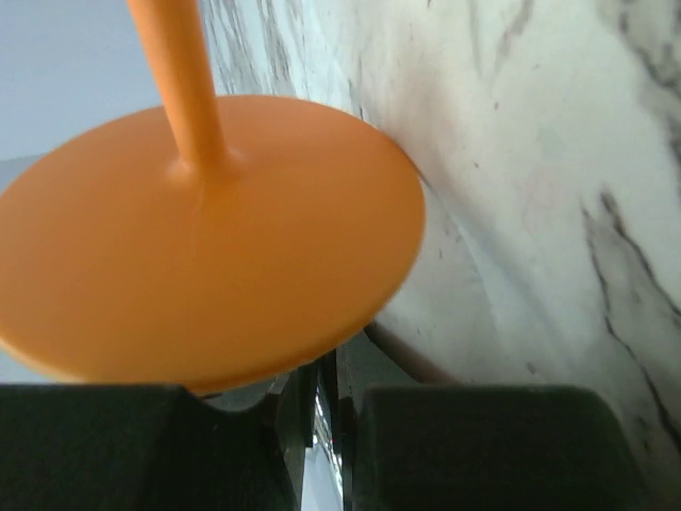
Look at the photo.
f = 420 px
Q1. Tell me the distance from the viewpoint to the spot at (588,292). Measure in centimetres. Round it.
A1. Approximately 5 centimetres.

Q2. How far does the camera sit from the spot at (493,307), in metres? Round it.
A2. 0.07 metres from the camera.

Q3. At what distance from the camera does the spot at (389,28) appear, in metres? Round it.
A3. Around 0.07 metres.

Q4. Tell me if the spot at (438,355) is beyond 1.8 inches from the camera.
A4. yes

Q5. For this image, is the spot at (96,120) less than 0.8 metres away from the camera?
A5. yes

